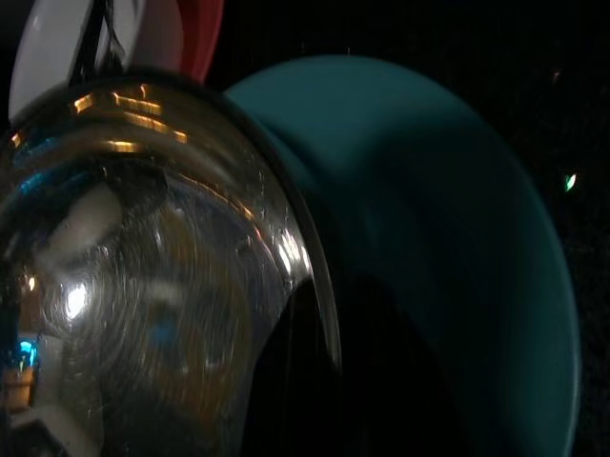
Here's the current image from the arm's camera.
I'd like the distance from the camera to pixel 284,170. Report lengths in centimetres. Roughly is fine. Close to 9 centimetres.
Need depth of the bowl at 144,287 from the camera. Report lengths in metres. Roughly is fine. The bowl at 144,287 sits about 0.14 metres away.
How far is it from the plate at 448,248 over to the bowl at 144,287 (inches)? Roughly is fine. I'd say 4 inches.
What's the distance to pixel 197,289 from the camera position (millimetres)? Close to 129 millimetres.
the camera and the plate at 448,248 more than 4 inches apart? Yes
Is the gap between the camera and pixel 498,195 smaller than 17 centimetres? Yes
